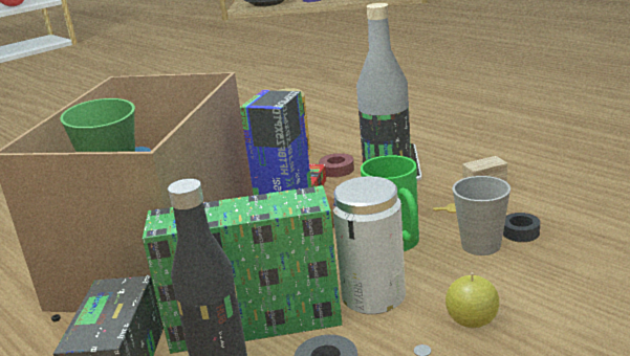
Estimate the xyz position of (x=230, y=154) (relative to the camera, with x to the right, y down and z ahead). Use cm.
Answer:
(-12.3, -3.4, 101.8)

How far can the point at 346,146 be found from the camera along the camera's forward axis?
1.314 meters

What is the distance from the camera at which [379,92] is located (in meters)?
1.000

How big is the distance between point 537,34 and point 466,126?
713 mm

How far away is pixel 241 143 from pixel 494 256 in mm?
410

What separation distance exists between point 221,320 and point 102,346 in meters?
0.123

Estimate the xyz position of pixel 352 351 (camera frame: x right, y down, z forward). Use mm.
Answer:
(40, 185, 744)

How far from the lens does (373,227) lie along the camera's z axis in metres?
0.774

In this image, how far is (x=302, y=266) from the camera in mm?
777

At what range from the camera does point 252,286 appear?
0.780 m

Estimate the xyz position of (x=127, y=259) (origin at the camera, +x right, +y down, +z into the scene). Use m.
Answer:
(-0.225, 0.098, 0.847)

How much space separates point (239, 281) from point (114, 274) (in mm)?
183

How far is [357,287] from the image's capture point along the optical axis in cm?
81.2

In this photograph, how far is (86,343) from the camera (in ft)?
2.331

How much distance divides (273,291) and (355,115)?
28.86 inches

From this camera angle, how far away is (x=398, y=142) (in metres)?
1.036

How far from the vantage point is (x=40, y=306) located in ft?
2.983
